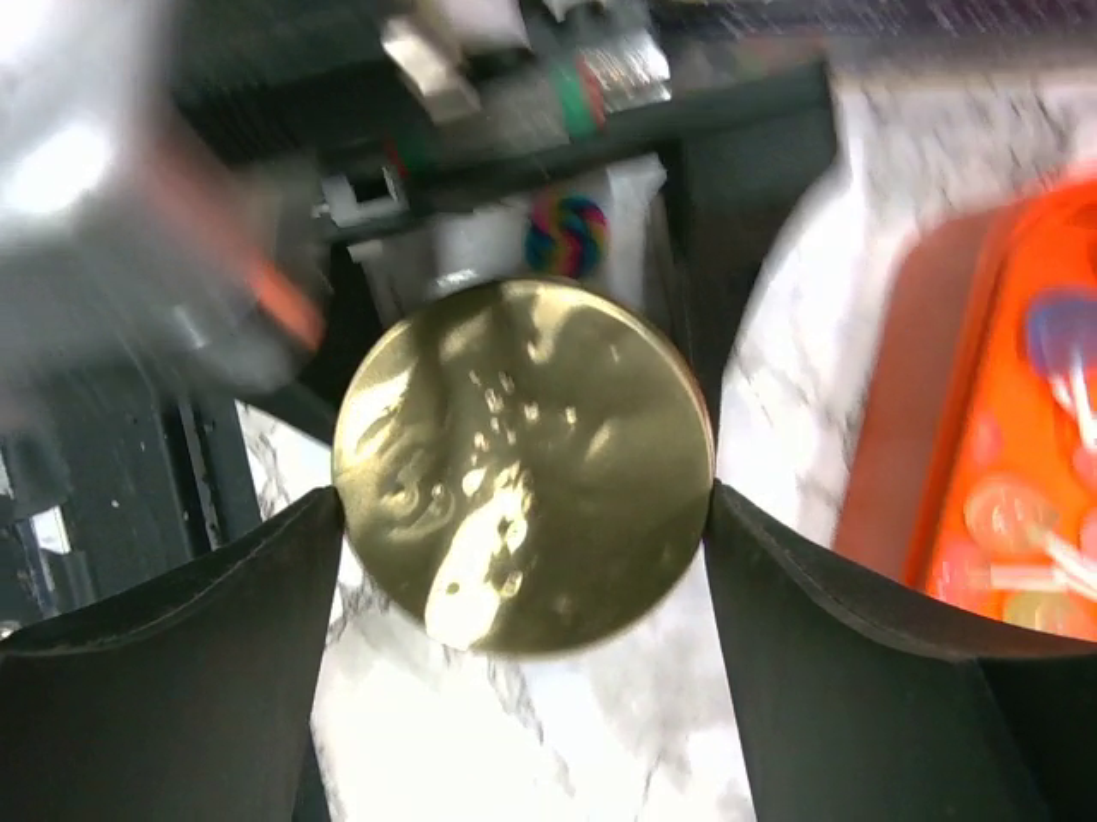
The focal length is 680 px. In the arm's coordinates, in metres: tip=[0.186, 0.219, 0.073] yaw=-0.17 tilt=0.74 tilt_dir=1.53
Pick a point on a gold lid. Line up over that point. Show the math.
Gold lid: at (523, 449)
Spot straight below the gripper: (525, 503)
Gap right in the image ≈ 0.001 m
Gap up in the image ≈ 0.013 m
Image right, in the arm's axes = (cos(yaw), sin(yaw)) = (cos(-0.17), sin(-0.17)) = (0.986, -0.169)
Image up, in the arm's axes = (-sin(yaw), cos(yaw)) = (0.169, 0.986)
Move = gap right * image right + gap up * image up = 0.001 * (0.986, -0.169) + 0.013 * (0.169, 0.986) = (0.003, 0.013) m
Target = tip + move = (0.186, 0.219) + (0.003, 0.013) = (0.189, 0.232) m
Distance to move = sqrt(0.003^2 + 0.013^2) = 0.013 m
Lined up already (within 0.02 m)? 0.013 < 0.02, so yes
